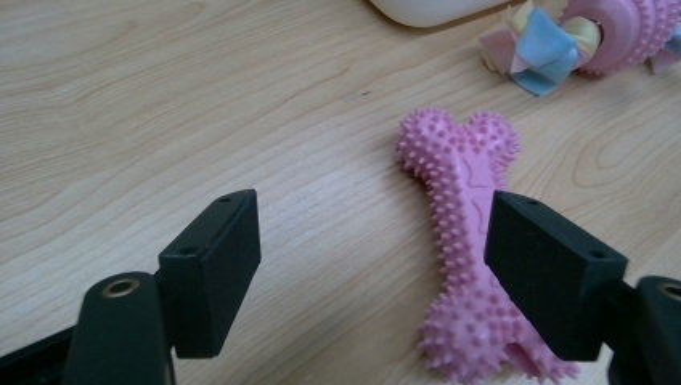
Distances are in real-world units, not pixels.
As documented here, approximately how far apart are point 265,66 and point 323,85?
3.6cm

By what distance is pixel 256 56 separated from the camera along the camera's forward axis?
8.06 inches

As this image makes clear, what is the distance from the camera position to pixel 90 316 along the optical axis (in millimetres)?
57

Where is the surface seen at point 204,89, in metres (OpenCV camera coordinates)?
(-0.074, -0.057, 0.190)

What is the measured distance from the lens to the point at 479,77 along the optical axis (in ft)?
0.709

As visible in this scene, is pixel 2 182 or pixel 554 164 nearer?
pixel 2 182

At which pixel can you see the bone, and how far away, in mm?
(469, 241), 133 mm

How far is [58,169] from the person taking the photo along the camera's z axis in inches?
6.26

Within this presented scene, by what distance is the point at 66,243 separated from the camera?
0.144m

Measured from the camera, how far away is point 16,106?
0.172 metres

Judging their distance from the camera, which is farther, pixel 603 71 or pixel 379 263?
pixel 603 71

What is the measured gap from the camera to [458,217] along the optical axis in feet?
0.459

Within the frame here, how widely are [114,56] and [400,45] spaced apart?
16.8 centimetres

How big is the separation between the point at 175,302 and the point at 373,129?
5.63 inches

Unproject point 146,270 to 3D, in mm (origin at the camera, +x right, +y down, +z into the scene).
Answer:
(-80, 32, 143)

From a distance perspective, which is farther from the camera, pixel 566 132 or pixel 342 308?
pixel 566 132

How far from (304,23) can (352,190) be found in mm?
123

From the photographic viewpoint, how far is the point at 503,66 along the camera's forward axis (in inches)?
8.26
